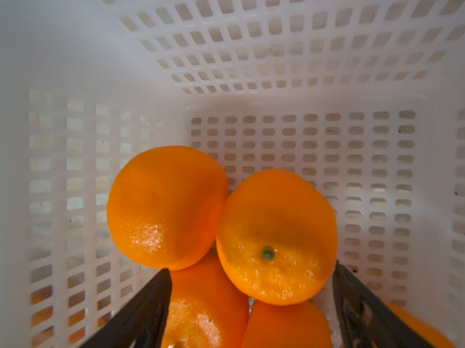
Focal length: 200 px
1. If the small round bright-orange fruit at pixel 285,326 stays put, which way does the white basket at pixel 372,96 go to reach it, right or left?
left
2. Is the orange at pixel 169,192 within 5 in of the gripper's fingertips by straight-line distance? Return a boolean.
true
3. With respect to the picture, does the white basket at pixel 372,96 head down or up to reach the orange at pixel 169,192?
down
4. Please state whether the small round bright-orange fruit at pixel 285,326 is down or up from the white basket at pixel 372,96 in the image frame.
down
